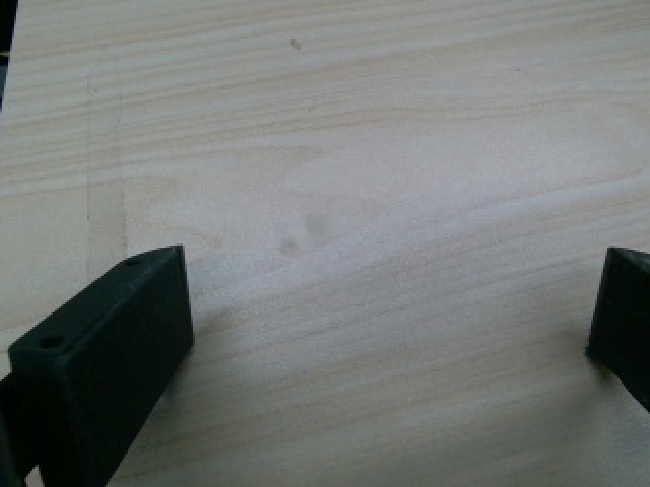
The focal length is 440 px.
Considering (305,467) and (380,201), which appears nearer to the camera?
(305,467)

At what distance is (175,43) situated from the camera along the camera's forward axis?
14.7cm

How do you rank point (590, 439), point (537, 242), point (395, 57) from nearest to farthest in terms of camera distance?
point (590, 439) → point (537, 242) → point (395, 57)

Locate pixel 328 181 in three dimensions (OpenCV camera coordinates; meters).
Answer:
(0.001, -0.017, 0.118)

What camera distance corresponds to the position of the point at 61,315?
0.065 metres

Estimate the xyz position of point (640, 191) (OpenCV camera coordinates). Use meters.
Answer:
(0.083, -0.014, 0.111)

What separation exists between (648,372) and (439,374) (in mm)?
38

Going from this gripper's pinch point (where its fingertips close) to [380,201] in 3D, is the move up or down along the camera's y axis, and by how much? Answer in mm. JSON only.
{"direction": "up", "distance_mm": 18}

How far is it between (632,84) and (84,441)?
16.1cm

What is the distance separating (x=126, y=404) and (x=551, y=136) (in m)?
0.121

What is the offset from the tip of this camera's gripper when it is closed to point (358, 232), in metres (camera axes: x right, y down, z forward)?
(-0.008, -0.010, -0.002)

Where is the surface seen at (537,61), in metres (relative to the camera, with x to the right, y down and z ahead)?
(0.067, -0.057, 0.134)

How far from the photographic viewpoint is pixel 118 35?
0.494 feet

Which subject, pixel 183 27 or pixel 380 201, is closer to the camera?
pixel 380 201

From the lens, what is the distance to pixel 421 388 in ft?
0.301

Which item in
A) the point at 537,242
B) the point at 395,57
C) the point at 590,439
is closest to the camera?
the point at 590,439

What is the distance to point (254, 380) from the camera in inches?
3.74

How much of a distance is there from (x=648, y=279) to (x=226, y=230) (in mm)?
90

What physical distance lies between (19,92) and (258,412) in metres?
0.124

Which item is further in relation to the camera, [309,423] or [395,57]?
[395,57]

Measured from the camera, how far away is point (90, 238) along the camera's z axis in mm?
114

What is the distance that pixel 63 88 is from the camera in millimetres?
140

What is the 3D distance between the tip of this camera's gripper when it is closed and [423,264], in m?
0.011

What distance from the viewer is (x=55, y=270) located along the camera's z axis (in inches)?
4.35

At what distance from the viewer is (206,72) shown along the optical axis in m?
0.140

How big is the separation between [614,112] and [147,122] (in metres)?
0.137

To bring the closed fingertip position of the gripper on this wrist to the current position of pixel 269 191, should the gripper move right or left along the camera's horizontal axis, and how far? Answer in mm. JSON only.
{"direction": "left", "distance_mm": 31}
